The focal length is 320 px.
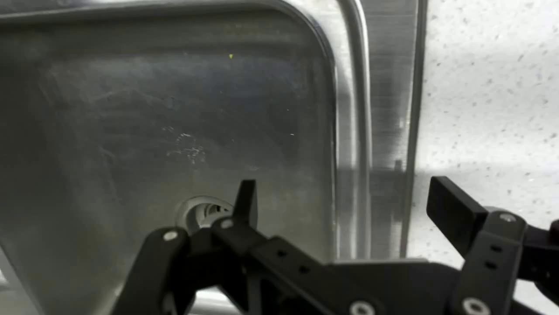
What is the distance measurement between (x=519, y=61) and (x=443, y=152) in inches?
2.46

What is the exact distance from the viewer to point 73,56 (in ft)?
1.191

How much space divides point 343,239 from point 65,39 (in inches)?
13.97

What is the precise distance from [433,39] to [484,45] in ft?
0.087

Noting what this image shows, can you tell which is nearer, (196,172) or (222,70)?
(222,70)

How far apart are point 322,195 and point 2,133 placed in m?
0.356

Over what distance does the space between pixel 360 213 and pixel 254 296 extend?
14.8cm

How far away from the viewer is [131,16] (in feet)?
1.055

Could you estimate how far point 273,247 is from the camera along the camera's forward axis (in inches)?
3.67

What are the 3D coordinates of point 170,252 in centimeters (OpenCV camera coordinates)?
(-3.5, 3.0, 9.8)

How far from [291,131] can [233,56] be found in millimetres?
100

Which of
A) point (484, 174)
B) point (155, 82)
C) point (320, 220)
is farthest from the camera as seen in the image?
point (320, 220)

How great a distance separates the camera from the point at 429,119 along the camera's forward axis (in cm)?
19.5

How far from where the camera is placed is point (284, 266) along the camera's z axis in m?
0.085

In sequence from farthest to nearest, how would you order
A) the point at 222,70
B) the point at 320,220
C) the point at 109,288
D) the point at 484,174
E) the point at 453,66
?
the point at 109,288
the point at 320,220
the point at 222,70
the point at 484,174
the point at 453,66

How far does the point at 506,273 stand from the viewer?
80 millimetres

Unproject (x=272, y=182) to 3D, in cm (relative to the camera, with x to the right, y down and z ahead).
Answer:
(-1.2, 3.4, 38.8)

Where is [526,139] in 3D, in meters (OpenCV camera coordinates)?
(0.144, -0.009, 0.188)

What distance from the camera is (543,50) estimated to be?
6.60 inches

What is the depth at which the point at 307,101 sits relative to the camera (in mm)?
334

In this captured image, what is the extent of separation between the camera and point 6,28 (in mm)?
306

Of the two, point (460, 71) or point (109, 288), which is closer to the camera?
point (460, 71)

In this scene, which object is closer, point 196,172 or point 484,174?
point 484,174
